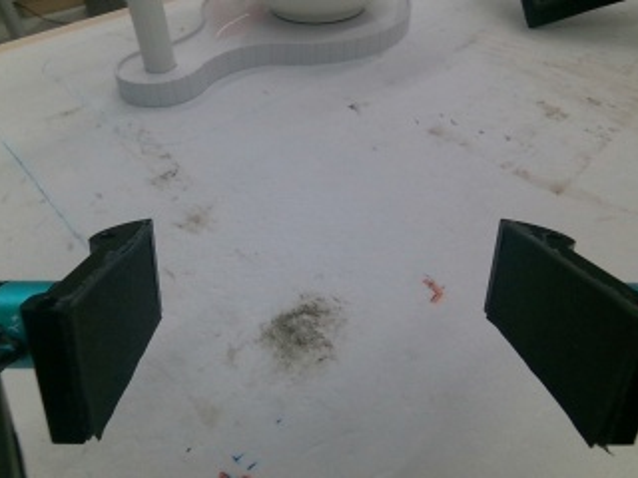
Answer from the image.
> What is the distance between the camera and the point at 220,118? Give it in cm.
Somewhere near 25.4 centimetres.
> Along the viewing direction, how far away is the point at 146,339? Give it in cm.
It's about 9.4 centimetres away.
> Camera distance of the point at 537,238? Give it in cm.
9.3 centimetres, roughly.
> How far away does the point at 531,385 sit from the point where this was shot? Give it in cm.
Approximately 14.7 centimetres.
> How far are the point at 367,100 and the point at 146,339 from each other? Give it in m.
That's roughly 0.218 metres.
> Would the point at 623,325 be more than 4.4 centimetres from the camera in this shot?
Yep
